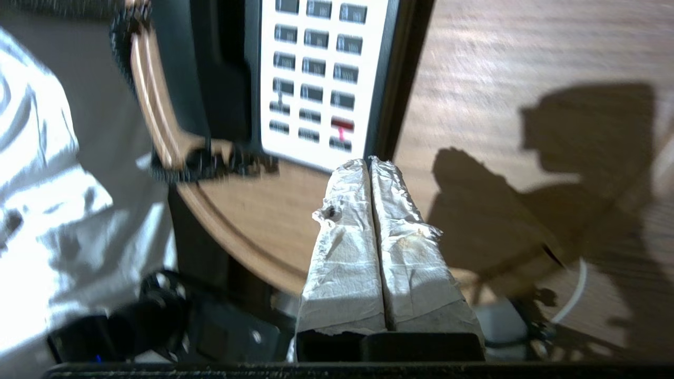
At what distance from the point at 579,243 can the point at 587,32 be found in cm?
10.1

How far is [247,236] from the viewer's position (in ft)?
0.942

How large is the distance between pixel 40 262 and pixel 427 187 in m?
0.640

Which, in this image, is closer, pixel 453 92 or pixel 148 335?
pixel 453 92

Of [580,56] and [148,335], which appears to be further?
[148,335]

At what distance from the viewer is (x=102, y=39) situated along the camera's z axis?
0.534m

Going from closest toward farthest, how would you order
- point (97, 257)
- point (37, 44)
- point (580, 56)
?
1. point (580, 56)
2. point (37, 44)
3. point (97, 257)

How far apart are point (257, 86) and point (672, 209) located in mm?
219

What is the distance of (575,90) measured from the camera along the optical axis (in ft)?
0.518

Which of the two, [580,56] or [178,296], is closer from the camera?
[580,56]

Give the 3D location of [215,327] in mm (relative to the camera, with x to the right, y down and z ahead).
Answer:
(-184, 207, 513)

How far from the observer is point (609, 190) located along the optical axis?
0.160 metres

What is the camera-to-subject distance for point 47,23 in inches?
18.23

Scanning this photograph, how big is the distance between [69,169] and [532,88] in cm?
62.0

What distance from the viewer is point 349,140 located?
0.635ft

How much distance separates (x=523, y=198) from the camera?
0.179 m

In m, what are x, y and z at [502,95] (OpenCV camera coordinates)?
(0.086, -0.050, 0.176)

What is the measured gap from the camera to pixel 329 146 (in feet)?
0.655

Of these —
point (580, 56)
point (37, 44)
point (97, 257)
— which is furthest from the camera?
point (97, 257)

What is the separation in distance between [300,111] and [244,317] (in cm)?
38.6

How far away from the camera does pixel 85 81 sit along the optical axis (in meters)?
0.522

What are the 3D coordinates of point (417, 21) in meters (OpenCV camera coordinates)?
(0.045, -0.095, 0.188)
